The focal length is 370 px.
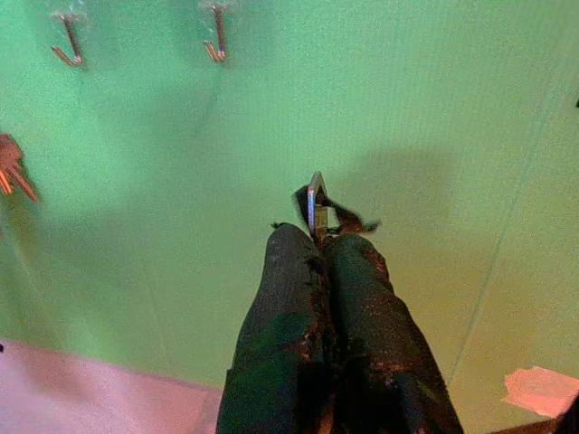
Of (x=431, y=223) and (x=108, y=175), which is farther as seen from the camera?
(x=108, y=175)

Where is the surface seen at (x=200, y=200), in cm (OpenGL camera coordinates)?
(-5.4, 0.8, -22.3)

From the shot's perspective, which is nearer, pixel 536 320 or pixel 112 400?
pixel 536 320

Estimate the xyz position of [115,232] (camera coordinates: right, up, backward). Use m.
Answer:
(-0.121, -0.014, -0.255)

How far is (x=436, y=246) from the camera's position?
0.20 metres

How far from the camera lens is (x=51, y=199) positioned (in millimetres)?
255

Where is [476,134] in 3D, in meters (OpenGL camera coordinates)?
(0.085, 0.036, -0.166)

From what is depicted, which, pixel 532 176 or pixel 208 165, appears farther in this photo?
pixel 208 165

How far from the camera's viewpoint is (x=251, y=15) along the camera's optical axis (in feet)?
0.54

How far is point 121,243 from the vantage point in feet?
0.85

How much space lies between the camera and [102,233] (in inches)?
10.18

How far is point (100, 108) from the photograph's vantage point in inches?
8.25

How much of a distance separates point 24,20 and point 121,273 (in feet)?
0.55

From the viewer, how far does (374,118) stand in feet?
0.57

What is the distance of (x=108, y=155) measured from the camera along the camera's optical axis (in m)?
0.23

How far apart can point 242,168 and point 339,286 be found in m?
0.14

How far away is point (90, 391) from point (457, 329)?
1.221 ft

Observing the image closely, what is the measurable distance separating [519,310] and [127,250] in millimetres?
253

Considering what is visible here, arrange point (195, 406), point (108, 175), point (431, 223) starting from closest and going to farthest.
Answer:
point (431, 223)
point (108, 175)
point (195, 406)

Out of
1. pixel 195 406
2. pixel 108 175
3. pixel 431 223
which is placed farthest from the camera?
pixel 195 406

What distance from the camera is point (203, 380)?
0.32 m

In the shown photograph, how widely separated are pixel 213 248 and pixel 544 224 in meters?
0.18

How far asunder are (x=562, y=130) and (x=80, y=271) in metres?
0.32
